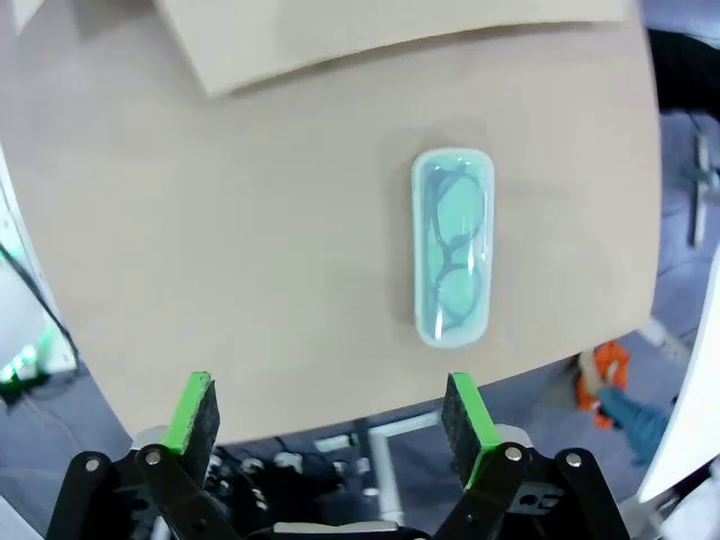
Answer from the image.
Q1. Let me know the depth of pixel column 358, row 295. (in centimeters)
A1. 33.8

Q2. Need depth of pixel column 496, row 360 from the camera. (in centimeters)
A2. 38.3

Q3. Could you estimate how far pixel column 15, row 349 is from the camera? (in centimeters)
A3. 44.3

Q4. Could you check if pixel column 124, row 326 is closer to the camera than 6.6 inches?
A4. no

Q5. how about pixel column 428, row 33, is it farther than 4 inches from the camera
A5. yes

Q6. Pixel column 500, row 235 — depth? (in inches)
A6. 13.0

